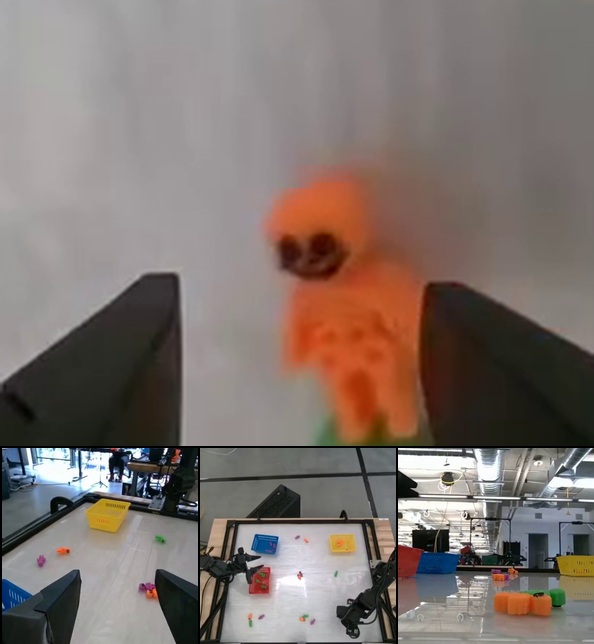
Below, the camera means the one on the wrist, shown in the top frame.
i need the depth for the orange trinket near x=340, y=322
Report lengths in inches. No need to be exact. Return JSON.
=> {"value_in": 5}
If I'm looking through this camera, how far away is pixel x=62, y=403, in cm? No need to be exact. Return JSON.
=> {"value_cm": 7}
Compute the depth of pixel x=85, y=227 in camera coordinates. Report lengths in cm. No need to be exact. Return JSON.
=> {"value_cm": 13}
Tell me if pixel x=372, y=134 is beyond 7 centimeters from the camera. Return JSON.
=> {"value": true}
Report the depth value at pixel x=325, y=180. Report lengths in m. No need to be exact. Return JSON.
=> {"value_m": 0.12}
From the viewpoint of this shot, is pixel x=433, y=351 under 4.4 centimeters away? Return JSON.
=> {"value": false}
